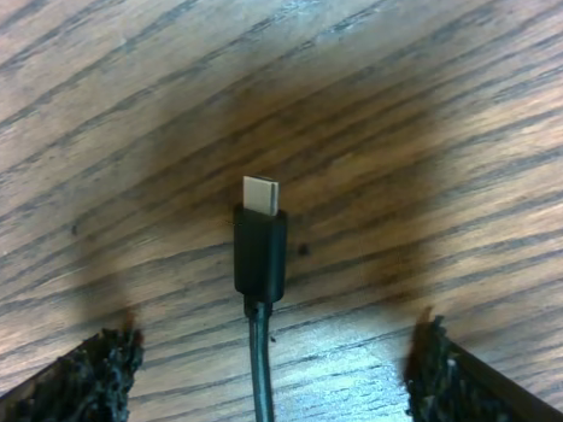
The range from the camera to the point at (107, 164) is 9 cm.
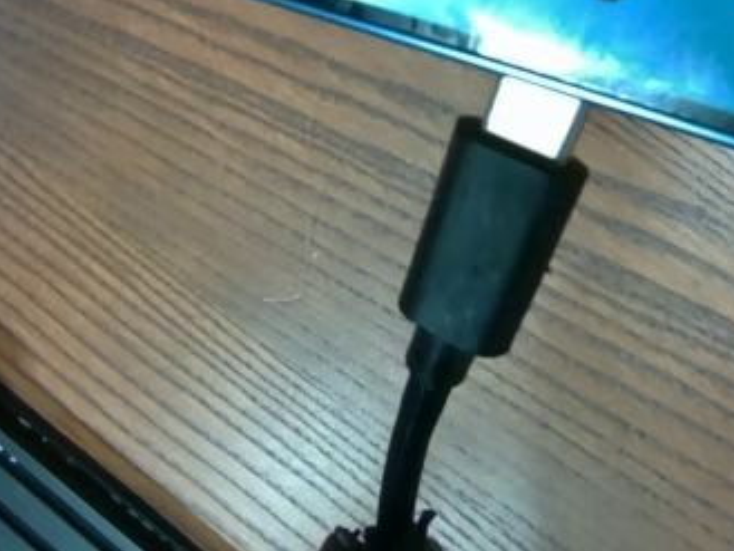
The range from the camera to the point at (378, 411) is 25 cm.
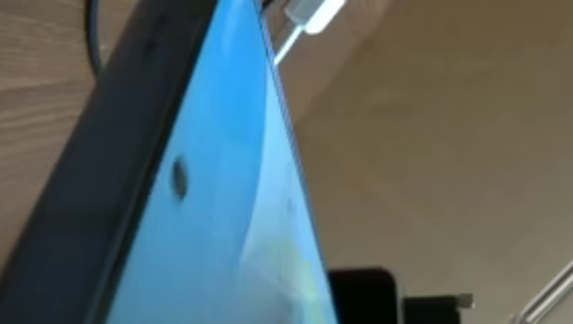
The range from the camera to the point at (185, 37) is 6 cm.
